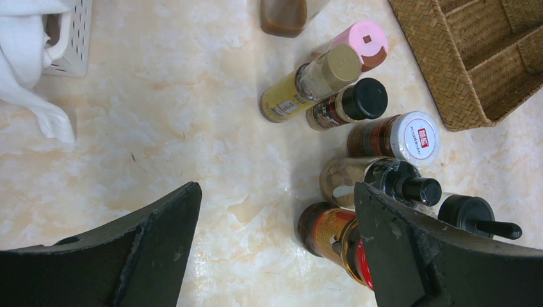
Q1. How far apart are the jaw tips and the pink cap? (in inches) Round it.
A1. Roughly 8 inches

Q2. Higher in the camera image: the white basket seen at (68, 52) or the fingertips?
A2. The white basket seen at (68, 52)

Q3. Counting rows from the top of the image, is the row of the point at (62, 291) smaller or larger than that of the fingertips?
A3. Larger

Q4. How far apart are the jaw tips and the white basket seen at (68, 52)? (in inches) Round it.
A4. Roughly 8 inches

